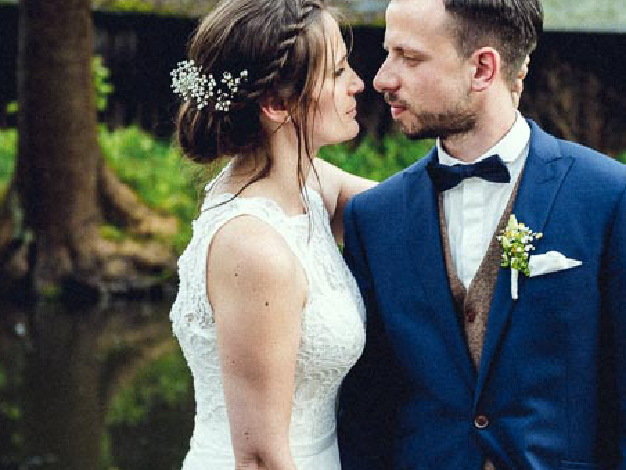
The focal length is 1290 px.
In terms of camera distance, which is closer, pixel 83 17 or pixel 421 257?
pixel 421 257

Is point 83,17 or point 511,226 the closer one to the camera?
point 511,226

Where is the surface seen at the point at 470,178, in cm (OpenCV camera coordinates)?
(30, -11, 245)

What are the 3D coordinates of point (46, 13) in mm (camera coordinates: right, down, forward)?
(-1979, -1672, 9986)

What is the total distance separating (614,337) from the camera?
234 cm

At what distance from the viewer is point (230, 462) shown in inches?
99.1

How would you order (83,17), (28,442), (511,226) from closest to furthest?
(511,226), (28,442), (83,17)

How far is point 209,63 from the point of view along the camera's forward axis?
2.48 meters

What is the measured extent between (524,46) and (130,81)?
39.6ft

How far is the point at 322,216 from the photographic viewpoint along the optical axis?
263cm

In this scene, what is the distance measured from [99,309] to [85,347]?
100cm

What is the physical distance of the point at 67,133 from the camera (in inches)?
410

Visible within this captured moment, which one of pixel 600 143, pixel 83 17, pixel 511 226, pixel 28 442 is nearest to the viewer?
pixel 511 226

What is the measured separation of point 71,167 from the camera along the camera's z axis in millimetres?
10552

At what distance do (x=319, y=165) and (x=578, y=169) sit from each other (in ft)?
2.16

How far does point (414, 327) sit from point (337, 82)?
0.51 metres

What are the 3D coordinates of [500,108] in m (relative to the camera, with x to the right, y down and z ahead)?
(0.36, -0.24, 2.43)

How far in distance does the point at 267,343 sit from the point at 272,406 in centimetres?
11

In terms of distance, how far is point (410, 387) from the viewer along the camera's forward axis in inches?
96.9

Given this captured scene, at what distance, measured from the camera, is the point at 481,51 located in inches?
94.0

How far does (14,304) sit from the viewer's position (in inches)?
421

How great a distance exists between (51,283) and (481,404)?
860 centimetres

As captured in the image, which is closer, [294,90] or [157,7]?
[294,90]
